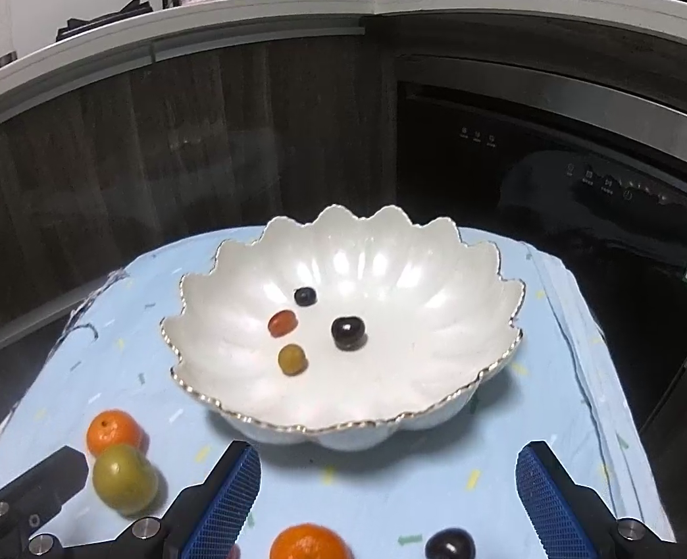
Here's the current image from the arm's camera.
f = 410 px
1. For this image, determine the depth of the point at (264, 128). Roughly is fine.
638 millimeters from the camera.
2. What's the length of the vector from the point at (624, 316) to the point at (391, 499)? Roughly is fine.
They're about 386 millimeters apart.
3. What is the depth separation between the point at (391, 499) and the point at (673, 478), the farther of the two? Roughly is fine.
142 millimeters.
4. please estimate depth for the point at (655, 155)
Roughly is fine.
Estimated at 321 millimeters.
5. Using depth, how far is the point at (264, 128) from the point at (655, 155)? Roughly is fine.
roughly 565 millimeters
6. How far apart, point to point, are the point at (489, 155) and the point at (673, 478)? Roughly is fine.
approx 536 millimeters
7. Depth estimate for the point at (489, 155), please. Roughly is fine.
The camera is 543 millimeters from the point at (489, 155).
